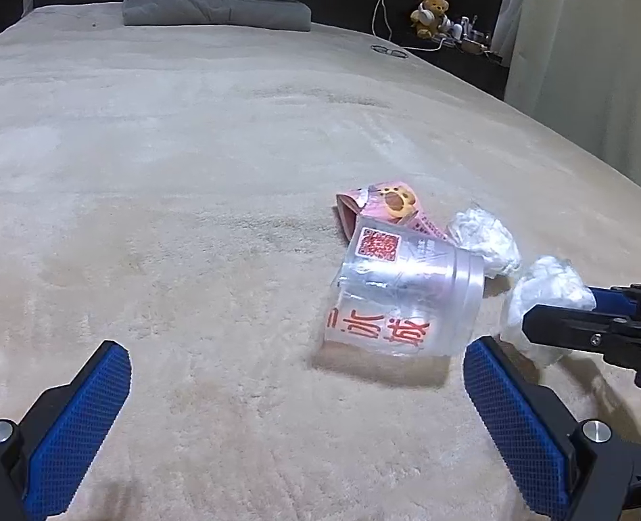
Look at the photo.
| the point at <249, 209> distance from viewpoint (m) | 0.30 |
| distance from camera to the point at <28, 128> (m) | 0.34 |
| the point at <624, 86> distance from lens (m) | 1.18 |
